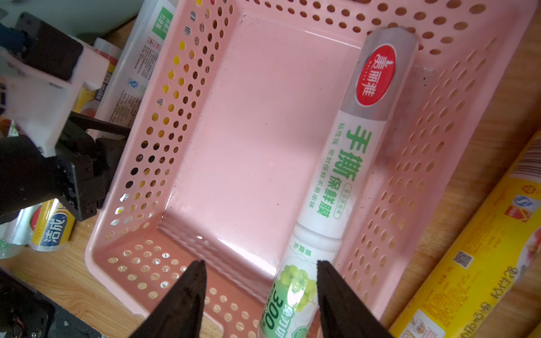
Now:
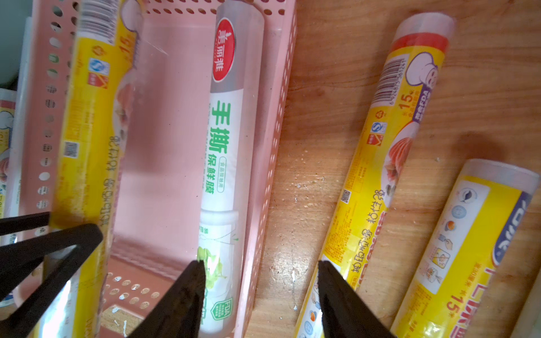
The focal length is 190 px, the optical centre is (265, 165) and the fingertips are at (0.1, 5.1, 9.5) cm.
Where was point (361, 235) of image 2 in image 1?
[478, 307]
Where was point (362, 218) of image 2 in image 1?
[485, 291]
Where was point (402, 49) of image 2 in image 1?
out of view
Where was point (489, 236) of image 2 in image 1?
out of view
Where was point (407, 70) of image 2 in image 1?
out of view
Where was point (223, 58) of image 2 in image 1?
[376, 84]
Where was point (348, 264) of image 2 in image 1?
[456, 332]
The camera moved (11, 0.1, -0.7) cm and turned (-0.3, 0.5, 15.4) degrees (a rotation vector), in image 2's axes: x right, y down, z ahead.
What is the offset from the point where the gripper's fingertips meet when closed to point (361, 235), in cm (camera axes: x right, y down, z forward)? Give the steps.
Same point in image 1: (478, 307)
Lens distortion: small
With the camera's turn undone = (478, 307) rotated by (0.3, -0.5, -15.4) degrees = (503, 244)
Shift in x = 503 - 361 = 142 px
Pixels from centre = 503 - 265 = 238 px
Depth = (focal length × move right - pixels from centre × move ahead) / shift = (190 × 11 - 238 × (-0.7)) / 142 = (2090 - (-166.6)) / 142 = 2256.6 / 142 = 15.9 cm
Right of the camera ≈ 8.1 cm
Down from the camera ≈ 5.5 cm
From the fingertips = (right, down, depth) - fingertips = (8.1, 5.5, 15.9) - (0.1, 5.1, 9.5) = (8.0, 0.4, 6.4) cm
Would the fingertips close on that exact spot? no
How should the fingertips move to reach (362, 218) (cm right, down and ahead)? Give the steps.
Same point in image 1: (485, 291)
Lens distortion: small
With the camera's turn undone = (485, 291) rotated by (0.3, -0.5, -15.4) degrees = (506, 226)
Shift in x = 506 - 362 = 144 px
Pixels from centre = 506 - 265 = 241 px
Depth = (focal length × move right - pixels from centre × move ahead) / shift = (190 × 11 - 241 × (-0.7)) / 144 = (2090 - (-168.7)) / 144 = 2258.7 / 144 = 15.7 cm
Right of the camera ≈ 8.1 cm
Down from the camera ≈ 4.1 cm
From the fingertips = (right, down, depth) - fingertips = (8.1, 4.1, 15.7) - (0.1, 5.1, 9.5) = (8.0, -1.0, 6.2) cm
Would the fingertips close on that exact spot? no
